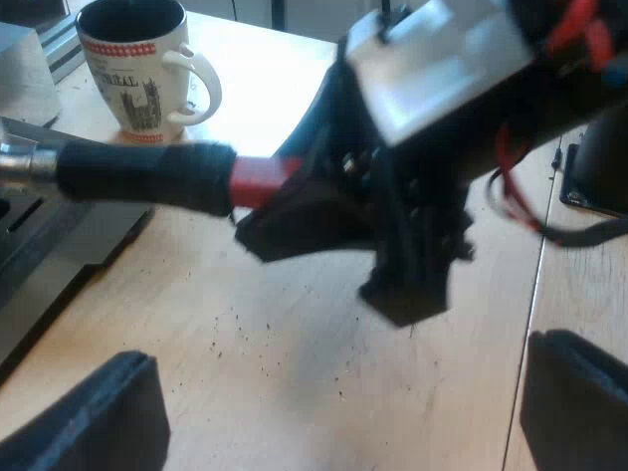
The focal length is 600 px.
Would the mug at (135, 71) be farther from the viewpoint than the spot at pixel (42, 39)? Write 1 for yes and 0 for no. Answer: 0
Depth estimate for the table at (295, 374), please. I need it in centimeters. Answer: Looks like 36.3 cm.
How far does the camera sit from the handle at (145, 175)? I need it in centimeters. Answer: Somewhere near 25.2 cm.
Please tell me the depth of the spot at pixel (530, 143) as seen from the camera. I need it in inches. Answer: The spot at pixel (530, 143) sits about 7.3 in away.
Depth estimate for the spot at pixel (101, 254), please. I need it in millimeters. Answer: Roughly 402 mm.
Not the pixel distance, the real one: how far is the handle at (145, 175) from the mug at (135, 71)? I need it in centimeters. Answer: Approximately 23.4 cm.
